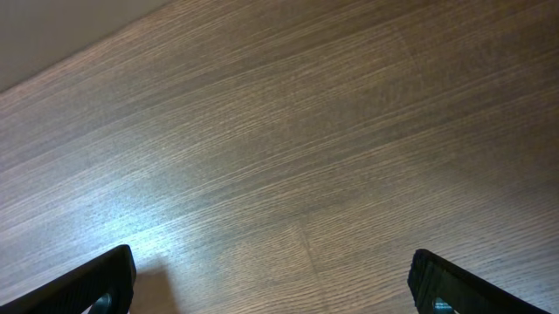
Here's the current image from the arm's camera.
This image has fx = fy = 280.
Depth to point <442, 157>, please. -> 0.274 m.
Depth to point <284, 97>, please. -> 0.302 m.
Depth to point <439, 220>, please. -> 0.270 m.
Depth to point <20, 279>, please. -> 0.334 m.
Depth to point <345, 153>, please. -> 0.288 m.
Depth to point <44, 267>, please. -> 0.331 m.
